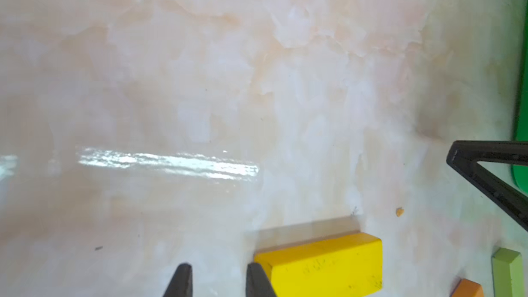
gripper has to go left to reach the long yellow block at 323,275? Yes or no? no
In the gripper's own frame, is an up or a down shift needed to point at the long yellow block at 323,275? down
